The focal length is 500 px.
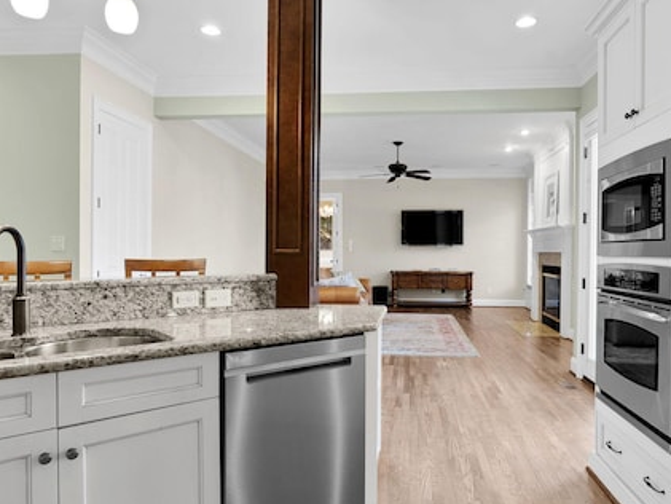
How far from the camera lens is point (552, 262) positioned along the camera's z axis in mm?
7361

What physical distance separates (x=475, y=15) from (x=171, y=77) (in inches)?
119

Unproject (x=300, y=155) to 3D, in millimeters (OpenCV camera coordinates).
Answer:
(-161, -454, 2375)

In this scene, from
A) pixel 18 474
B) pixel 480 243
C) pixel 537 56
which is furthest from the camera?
pixel 480 243

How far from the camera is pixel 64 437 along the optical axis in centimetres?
128

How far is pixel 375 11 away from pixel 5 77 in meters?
2.98

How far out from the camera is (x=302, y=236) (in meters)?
2.34

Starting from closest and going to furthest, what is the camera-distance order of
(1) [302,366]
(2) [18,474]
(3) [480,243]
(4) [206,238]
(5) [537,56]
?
(2) [18,474]
(1) [302,366]
(5) [537,56]
(4) [206,238]
(3) [480,243]

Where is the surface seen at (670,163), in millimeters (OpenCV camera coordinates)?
(1201, -316, 1743)

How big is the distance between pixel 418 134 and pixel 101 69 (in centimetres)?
411

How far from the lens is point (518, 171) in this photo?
964 cm

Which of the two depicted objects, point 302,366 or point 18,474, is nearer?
point 18,474

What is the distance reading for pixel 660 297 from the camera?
5.90 feet

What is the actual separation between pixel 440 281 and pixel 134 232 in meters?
6.40

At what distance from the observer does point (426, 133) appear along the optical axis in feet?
22.6

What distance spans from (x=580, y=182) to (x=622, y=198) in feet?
8.27

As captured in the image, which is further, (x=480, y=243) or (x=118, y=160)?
(x=480, y=243)

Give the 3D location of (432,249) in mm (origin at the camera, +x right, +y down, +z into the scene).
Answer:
(2007, -42, 10125)

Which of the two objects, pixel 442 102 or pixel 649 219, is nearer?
pixel 649 219

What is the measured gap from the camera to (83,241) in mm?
4091

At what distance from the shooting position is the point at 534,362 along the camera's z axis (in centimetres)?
495

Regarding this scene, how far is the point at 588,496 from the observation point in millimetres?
2257

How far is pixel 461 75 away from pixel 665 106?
120 inches
